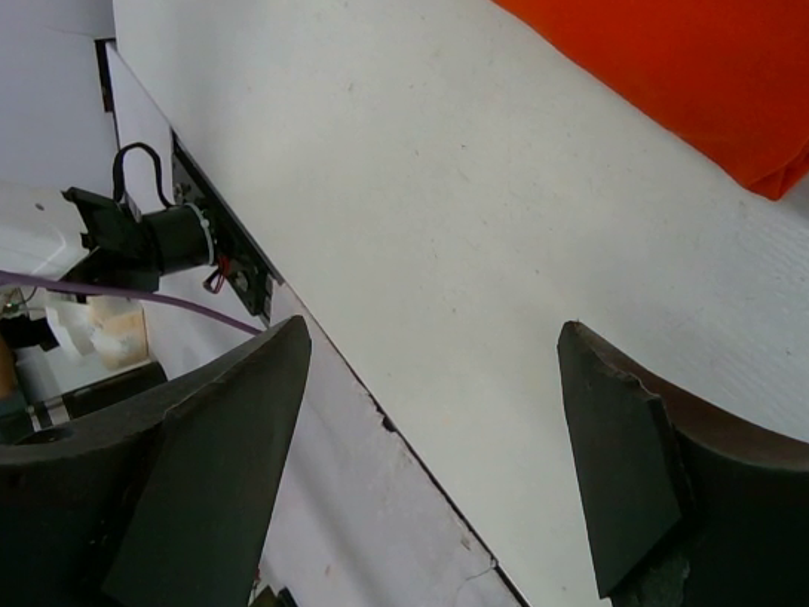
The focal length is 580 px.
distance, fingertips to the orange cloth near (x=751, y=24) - 0.124 m
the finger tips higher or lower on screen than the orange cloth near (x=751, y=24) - lower
